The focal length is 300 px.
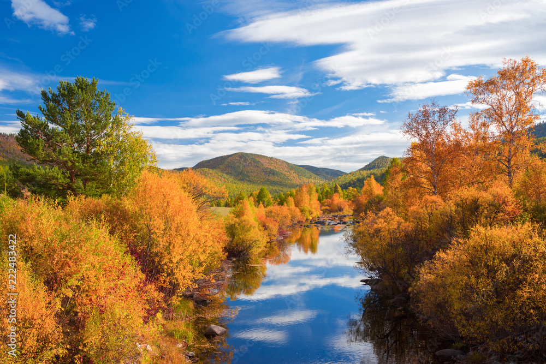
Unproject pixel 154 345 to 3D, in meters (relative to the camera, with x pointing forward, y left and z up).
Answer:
(22.00, 8.64, -11.88)

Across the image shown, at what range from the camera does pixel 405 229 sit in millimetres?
33812

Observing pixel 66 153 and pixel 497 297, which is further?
pixel 66 153

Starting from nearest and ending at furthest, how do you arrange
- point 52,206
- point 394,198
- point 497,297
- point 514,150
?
1. point 497,297
2. point 52,206
3. point 514,150
4. point 394,198

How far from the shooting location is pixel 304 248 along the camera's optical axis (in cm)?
7562

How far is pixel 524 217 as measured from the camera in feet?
79.9

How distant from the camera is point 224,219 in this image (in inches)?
2474

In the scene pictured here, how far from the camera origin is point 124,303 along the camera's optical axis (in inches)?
715

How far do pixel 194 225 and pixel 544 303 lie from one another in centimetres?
2556

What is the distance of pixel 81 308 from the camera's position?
1678 cm

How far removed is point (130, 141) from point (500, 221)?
133 feet

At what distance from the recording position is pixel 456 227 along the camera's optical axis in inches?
1129

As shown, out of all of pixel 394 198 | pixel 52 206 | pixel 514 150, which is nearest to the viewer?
pixel 52 206

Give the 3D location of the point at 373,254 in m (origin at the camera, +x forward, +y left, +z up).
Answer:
(35.50, -11.83, -8.53)

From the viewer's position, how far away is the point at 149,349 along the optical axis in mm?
20156

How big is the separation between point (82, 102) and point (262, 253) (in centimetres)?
4779

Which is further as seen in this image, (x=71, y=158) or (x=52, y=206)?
(x=71, y=158)

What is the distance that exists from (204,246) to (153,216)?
595 cm

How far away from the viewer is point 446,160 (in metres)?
33.3

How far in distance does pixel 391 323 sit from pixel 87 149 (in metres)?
38.6

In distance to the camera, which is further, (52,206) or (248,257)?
(248,257)

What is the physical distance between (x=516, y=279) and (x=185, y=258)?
24.5 m

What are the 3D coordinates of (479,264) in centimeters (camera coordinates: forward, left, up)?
(1953, -1332, -533)
